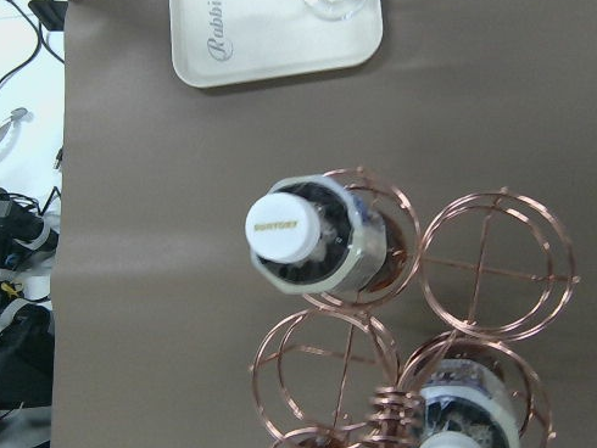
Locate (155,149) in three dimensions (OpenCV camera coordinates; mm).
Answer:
(-151, -79, 605)

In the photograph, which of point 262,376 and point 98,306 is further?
point 98,306

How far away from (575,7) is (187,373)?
519mm

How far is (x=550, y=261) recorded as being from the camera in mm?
507

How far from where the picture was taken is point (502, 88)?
518mm

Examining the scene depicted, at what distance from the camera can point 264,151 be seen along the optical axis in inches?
22.66

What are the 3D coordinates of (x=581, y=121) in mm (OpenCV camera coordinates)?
(257, -93, 502)

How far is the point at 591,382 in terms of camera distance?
50.2cm

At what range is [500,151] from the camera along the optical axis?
52.0 centimetres

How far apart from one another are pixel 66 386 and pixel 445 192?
17.93 inches

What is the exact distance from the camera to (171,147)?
600 mm

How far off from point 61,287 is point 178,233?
0.150 metres

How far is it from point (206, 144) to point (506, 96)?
0.299m

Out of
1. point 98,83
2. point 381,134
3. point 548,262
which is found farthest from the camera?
point 98,83

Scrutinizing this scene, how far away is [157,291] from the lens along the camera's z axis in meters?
0.607

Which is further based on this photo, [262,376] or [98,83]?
[98,83]

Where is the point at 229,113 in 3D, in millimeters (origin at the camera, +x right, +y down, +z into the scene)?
(-70, -113, 585)

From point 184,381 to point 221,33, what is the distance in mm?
364

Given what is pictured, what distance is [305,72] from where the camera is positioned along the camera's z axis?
56.4 centimetres

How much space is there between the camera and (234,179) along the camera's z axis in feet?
1.914

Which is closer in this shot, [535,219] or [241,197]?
[535,219]

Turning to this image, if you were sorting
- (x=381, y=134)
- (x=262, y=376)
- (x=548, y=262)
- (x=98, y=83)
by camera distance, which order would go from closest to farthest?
(x=548, y=262) < (x=381, y=134) < (x=262, y=376) < (x=98, y=83)

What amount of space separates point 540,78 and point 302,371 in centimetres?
36.1
